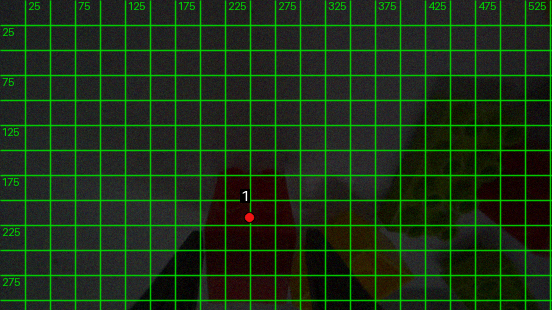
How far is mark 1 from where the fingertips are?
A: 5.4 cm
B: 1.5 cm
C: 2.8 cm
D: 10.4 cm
C
